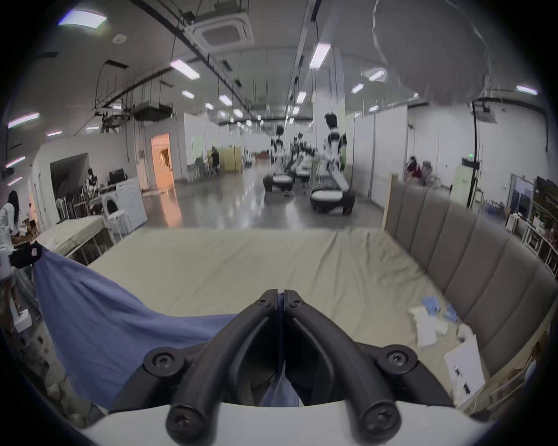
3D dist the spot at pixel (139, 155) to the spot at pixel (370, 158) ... 8.76 m.
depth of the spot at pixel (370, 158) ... 2.92 m.
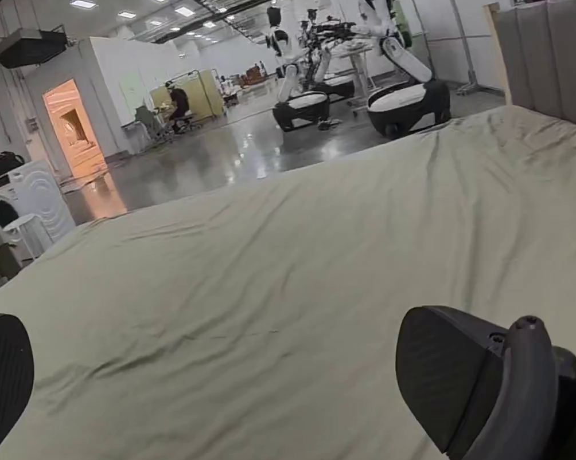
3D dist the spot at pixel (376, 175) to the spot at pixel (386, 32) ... 1.83 m.
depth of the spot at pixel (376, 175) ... 0.92 m.
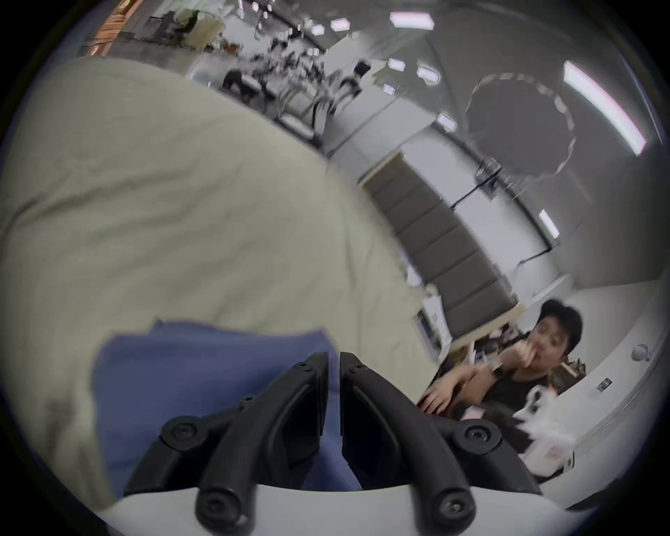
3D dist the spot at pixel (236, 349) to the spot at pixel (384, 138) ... 3.27 m.
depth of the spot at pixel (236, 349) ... 0.16 m.
